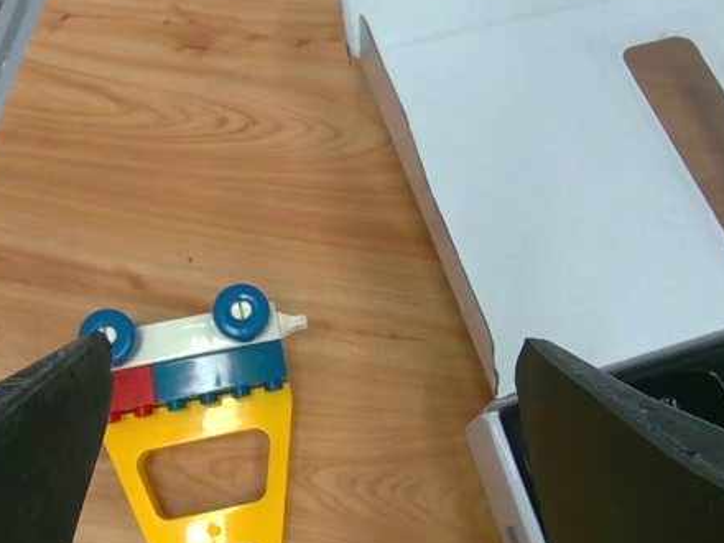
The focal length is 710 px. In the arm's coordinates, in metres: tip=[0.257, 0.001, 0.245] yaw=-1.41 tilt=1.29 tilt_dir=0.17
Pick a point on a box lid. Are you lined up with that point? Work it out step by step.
Box lid: at (504, 4)
Going straight down, the gripper lands at: (319, 484)
Error right in the image ≈ 0.104 m
Error up in the image ≈ 0.258 m
Image right, in the arm's axes = (cos(yaw), sin(yaw)) = (cos(-1.41), sin(-1.41)) = (0.160, -0.987)
Image up, in the arm's axes = (-sin(yaw), cos(yaw)) = (0.987, 0.160)
Move = error right × image right + error up × image up = 0.104 × (0.160, -0.987) + 0.258 × (0.987, 0.160) = (0.271, -0.061) m
New position = tip + move = (0.257, 0.001) + (0.271, -0.061) = (0.528, -0.060) m
Length of the move = √(0.271² + (-0.061)²) = 0.278 m
Lined up (within 0.02 m)? 0.278 ≥ 0.02, so no
